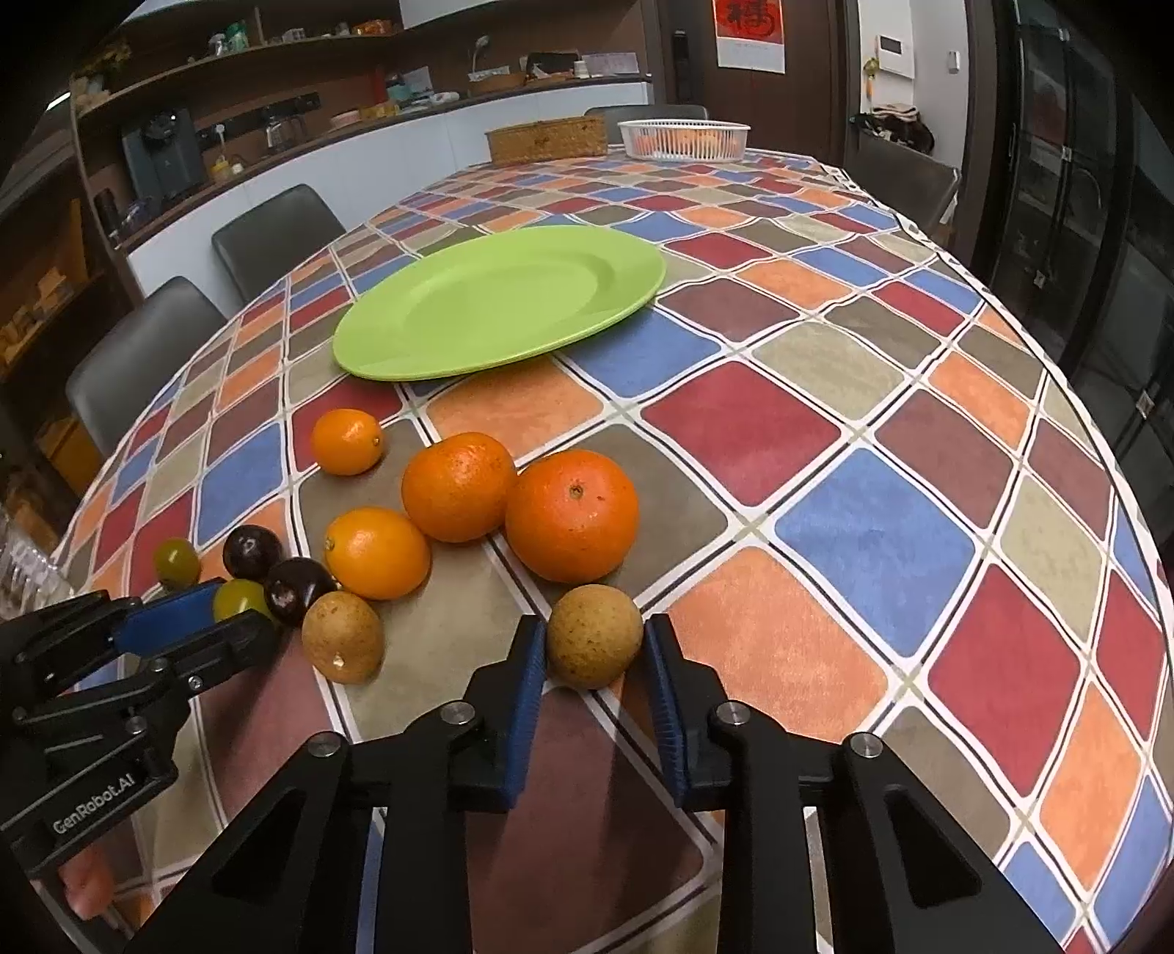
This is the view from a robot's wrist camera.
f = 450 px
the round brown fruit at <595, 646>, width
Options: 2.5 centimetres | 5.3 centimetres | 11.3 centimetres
2.5 centimetres
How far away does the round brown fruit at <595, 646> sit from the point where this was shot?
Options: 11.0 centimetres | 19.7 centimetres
11.0 centimetres
